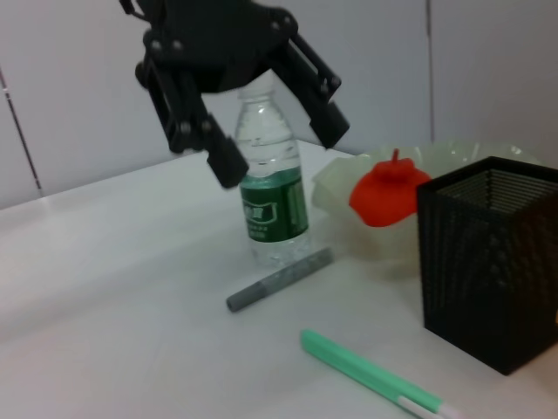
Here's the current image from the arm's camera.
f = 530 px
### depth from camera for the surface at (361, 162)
59.7 cm

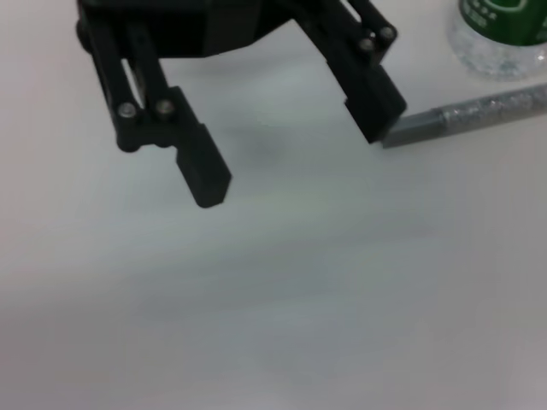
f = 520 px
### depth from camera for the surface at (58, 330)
23.9 cm

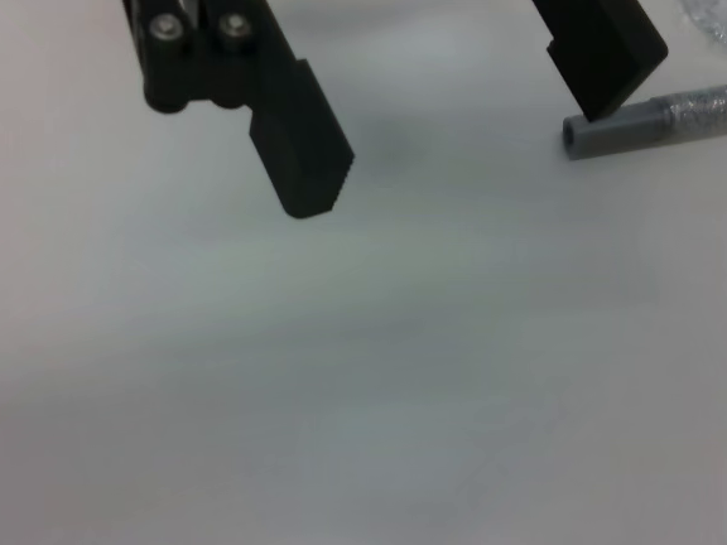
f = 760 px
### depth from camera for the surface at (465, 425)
21.5 cm

